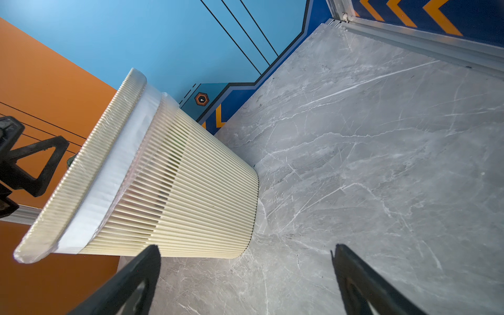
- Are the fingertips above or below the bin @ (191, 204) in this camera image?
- below
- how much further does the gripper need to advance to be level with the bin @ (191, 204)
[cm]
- 13.9 centimetres
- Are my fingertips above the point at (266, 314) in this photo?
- yes
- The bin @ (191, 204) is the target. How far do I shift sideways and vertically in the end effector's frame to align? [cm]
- 7.8 centimetres to the left / 9.4 centimetres down
